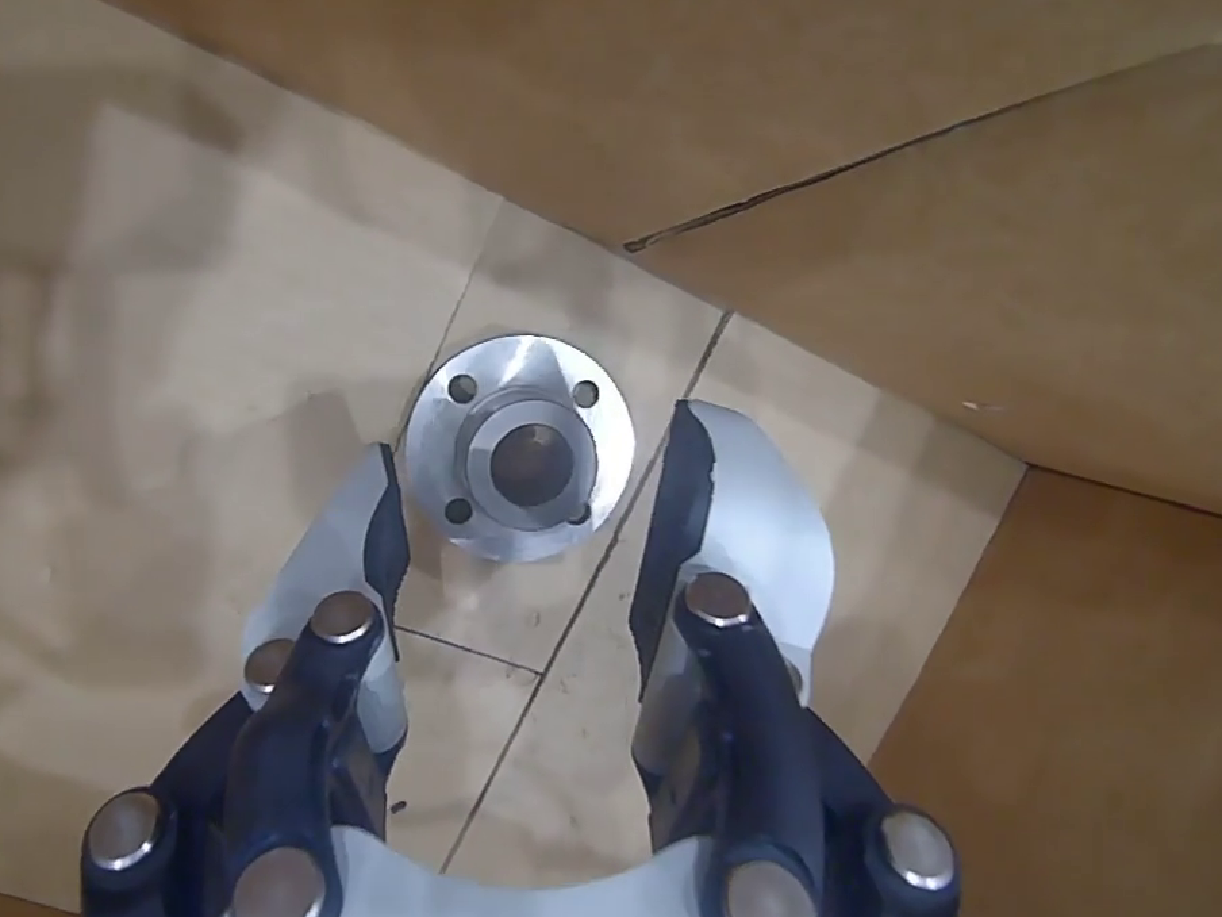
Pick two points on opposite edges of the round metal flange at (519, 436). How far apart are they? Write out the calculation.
True size ≈ 5.5 cm
Opposite edges: (519, 336), (519, 560)
Size in the image = 560 - 336 = 224 px
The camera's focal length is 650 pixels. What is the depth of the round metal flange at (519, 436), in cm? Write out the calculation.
Distance from the camera = focal length × true size / size in the image = 650 × 5.5 / 224 = 16.0 cm
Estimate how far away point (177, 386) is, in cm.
14.6
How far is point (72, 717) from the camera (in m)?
0.157
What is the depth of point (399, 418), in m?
0.156
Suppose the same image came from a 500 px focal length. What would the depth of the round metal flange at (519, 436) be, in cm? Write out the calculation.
Distance from the camera = focal length × true size / size in the image = 500 × 5.5 / 224 = 12.3 cm
